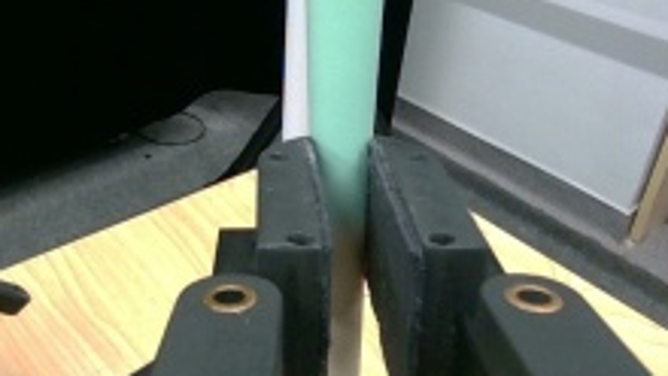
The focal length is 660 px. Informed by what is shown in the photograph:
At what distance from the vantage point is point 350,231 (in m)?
0.113

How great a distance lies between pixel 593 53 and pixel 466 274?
1534mm

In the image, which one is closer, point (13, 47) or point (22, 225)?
point (13, 47)

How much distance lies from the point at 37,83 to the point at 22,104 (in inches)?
2.36

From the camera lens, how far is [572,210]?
1.662 meters

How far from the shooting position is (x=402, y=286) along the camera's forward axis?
0.083 m

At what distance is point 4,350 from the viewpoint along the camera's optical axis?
18.58 inches

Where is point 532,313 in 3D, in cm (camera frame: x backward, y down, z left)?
(-6.8, 1.2, -2.0)

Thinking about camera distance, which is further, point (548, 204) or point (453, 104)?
point (453, 104)

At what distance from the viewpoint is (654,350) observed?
20.56 inches

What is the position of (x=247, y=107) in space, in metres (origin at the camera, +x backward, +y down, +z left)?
(-1.992, -0.247, 0.266)

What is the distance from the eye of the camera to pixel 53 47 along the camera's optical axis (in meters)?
1.439

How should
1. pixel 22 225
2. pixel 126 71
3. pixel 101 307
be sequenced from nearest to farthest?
pixel 101 307 < pixel 22 225 < pixel 126 71

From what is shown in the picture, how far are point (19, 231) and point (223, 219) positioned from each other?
40.83 inches

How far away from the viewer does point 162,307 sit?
517 millimetres

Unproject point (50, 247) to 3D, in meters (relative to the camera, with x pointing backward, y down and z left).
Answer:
(-1.422, 0.130, 0.628)

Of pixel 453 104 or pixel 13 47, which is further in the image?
pixel 453 104

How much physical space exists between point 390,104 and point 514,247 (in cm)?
104.5

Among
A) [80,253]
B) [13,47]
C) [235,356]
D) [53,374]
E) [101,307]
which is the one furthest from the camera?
[13,47]

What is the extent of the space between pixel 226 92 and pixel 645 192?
1200mm

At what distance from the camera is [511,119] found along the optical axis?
1699mm

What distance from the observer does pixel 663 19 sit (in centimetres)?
134.4

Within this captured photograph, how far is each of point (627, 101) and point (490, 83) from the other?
344 mm
